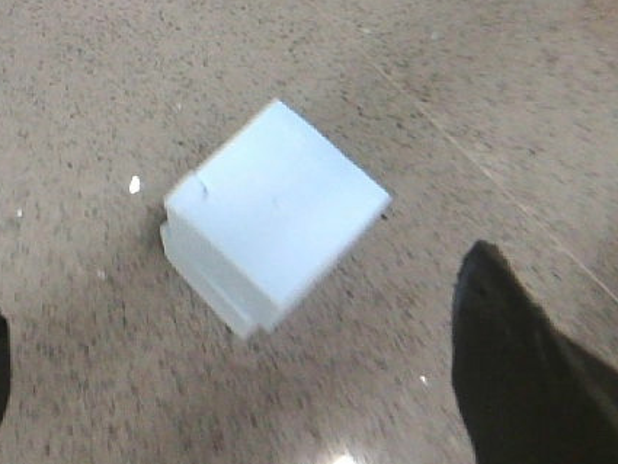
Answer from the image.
Question: Which object, the spot at x=381, y=104 or the spot at x=304, y=460, has more distance to the camera?
Answer: The spot at x=381, y=104

Question: What's the depth of the spot at x=553, y=312 in this frame? A rough figure will do. Spell it out.
Answer: Thirty-nine centimetres

Question: Tell me if the spot at x=47, y=5 is beyond 17 centimetres from the camera. True or false?
Answer: True

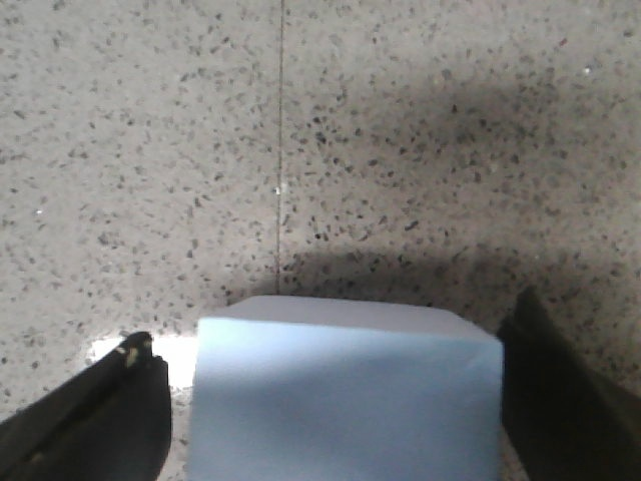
Question: Which object, the spot at x=94, y=397 or the spot at x=64, y=297, has more distance to the camera?
Answer: The spot at x=64, y=297

Question: What's the depth of the spot at x=29, y=177 in this frame? A rough figure will do. Spell it out.
Answer: Sixteen centimetres

Question: Tell me if the spot at x=306, y=340 is beyond 6 centimetres from the camera. True or false?
Answer: True

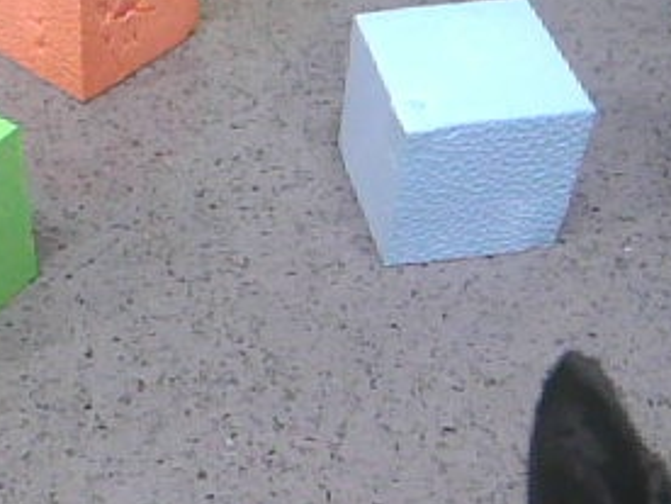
Question: What's the depth of the spot at x=161, y=383 in this frame? A rough figure will do. Spell it out.
Answer: Thirty-five centimetres

Question: Tell me if the spot at x=421, y=186 is beyond 20 centimetres from the camera. True or false?
Answer: True

